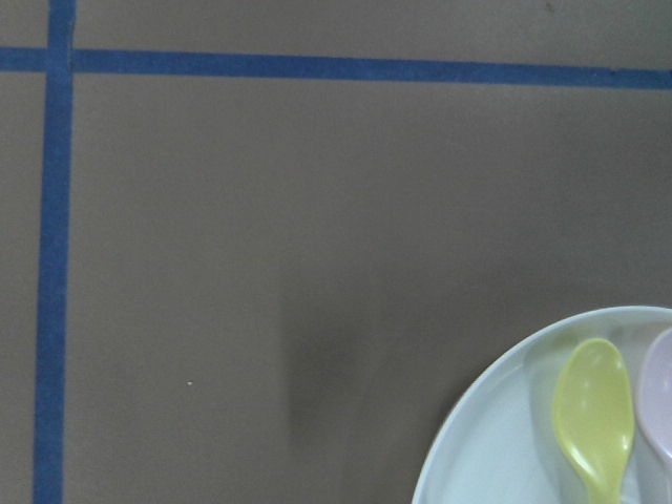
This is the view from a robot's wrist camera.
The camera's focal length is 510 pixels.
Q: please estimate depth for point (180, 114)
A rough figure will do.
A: Approximately 21 cm
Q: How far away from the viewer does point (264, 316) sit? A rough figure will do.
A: Approximately 21 cm
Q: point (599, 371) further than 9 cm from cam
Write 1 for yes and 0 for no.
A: 1
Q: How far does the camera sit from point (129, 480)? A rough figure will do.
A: Approximately 20 cm
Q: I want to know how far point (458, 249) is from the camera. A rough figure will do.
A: Approximately 22 cm
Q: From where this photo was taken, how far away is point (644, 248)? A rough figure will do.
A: Approximately 23 cm
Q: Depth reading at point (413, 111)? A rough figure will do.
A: Approximately 22 cm
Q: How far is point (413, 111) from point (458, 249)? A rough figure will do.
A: Approximately 6 cm
